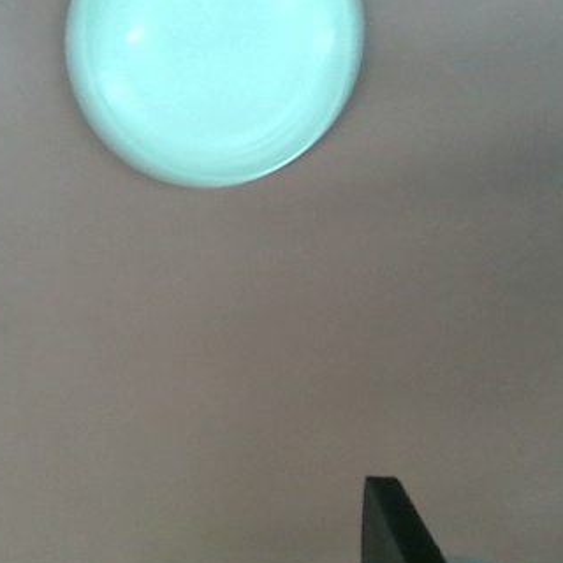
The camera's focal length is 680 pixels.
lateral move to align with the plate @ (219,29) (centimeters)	right: 2
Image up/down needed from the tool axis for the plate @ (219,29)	up
